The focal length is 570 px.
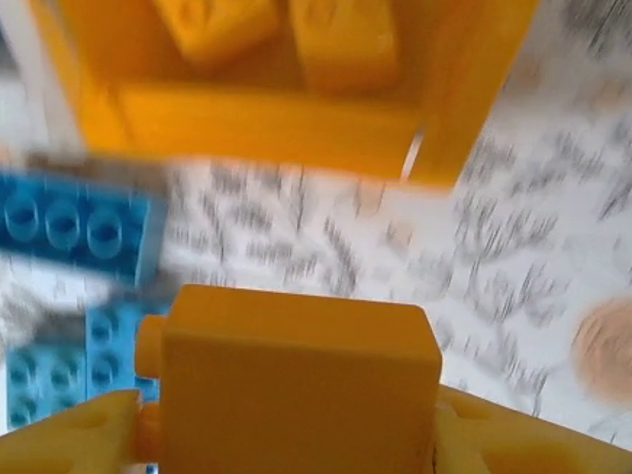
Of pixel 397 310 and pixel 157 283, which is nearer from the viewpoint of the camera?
pixel 397 310

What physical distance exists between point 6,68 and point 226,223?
10.6 centimetres

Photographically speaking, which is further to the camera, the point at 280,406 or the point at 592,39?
the point at 592,39

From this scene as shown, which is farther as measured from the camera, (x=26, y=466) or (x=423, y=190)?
(x=423, y=190)

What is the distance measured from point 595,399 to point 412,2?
0.156 m

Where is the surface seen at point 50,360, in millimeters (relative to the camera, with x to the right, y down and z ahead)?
(-97, 45, 202)

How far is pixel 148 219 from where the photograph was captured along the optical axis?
192 millimetres

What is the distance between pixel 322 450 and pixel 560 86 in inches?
6.65

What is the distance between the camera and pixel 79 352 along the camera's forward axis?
0.203 meters

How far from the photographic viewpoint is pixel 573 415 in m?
0.214

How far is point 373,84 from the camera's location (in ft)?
0.656

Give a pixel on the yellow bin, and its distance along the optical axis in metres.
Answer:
(235, 134), 0.172 metres

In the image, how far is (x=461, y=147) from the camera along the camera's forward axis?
0.165 meters

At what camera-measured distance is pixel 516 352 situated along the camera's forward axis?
21.3 cm

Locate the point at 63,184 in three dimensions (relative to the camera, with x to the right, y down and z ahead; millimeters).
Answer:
(-89, -18, 191)

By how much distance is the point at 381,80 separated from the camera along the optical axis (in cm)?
19.9

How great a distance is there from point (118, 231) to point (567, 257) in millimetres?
159

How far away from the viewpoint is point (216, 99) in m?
0.164
